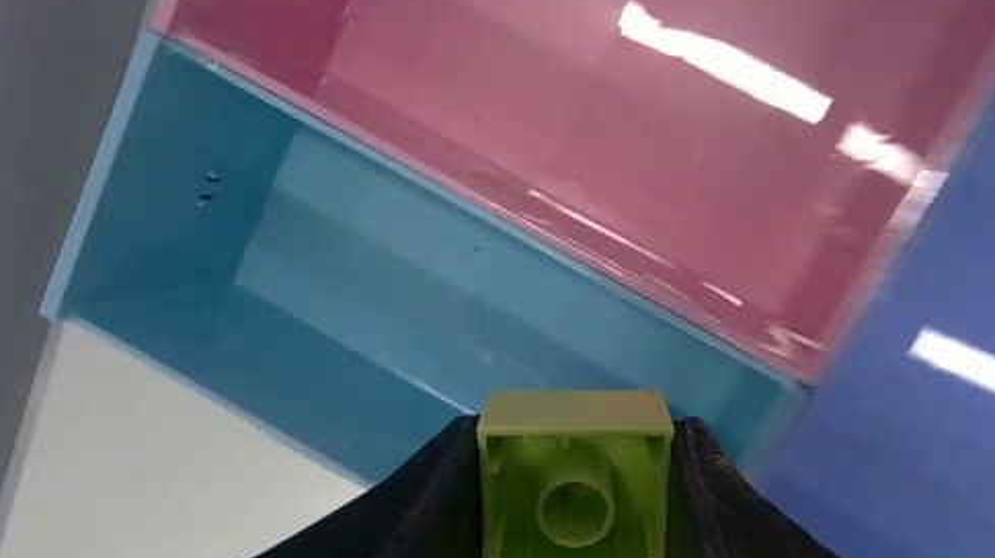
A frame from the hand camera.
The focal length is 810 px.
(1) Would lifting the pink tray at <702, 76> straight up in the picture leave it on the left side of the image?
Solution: No
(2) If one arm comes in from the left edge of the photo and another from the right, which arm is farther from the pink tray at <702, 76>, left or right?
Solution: Left
